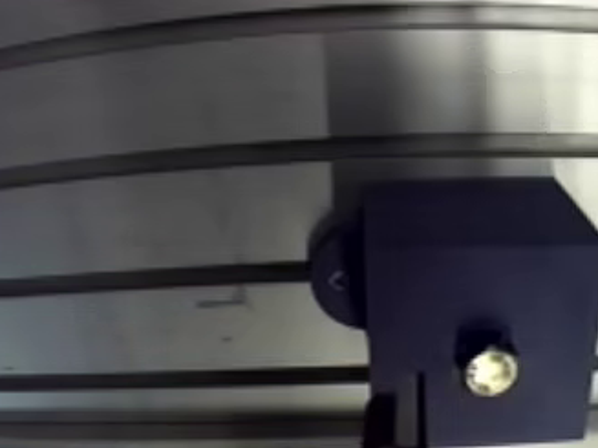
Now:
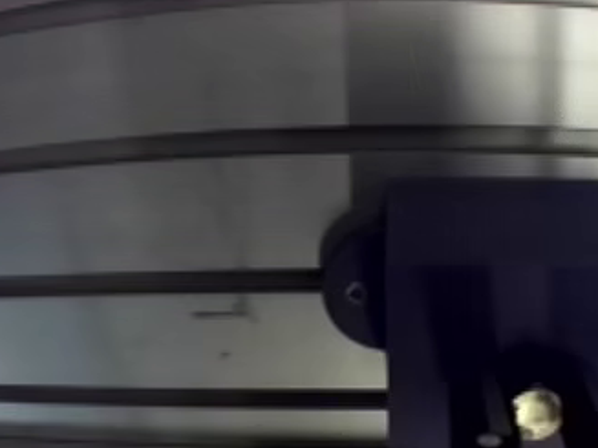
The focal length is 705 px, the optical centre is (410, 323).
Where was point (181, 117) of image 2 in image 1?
[185, 134]
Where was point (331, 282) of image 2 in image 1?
[318, 272]
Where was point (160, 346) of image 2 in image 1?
[168, 334]
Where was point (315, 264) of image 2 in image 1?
[303, 257]
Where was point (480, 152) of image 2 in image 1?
[442, 157]
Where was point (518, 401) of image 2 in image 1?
[475, 362]
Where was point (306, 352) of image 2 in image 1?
[299, 333]
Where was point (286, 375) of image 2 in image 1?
[279, 355]
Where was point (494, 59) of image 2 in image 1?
[450, 77]
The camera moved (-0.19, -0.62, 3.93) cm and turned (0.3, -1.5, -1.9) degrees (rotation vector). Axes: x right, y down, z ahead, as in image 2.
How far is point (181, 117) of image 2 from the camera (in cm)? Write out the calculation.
In image 1: (185, 134)
Lens distortion: too large to triangulate
Depth ≈ 21.3 cm
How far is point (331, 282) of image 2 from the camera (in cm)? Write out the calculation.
In image 1: (318, 272)
Lens distortion: small
Corrected for the turn = (318, 272) rotated by (-0.3, 1.5, 1.9) degrees = (338, 273)
Shift in y = 273 - 282 = -9 px, too small to triangulate
Depth ≈ 23.1 cm
